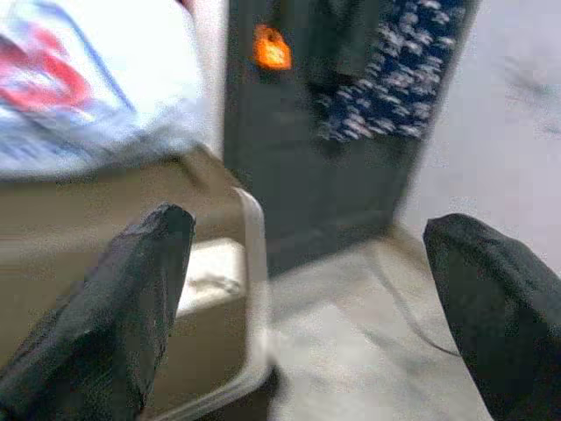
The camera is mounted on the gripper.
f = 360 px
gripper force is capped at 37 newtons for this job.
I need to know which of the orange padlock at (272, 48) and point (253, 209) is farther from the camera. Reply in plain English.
That would be the orange padlock at (272, 48).
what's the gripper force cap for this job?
the gripper force is capped at 37 newtons.
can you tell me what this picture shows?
a blurry view between two dark gripper fingers of a room with a tan unit on the left, a dark grey door with things hanging on it, and a pale floor.
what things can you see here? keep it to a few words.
tan unit, white plastic-looking bag, grey door, hanging cloth, orange item, cable
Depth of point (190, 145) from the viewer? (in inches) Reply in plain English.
The camera is 15.6 in from point (190, 145).
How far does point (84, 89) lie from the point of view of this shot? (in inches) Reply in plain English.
Close to 12.3 in.
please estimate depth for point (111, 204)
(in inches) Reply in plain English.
Close to 12.4 in.
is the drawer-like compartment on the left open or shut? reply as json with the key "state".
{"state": "open"}
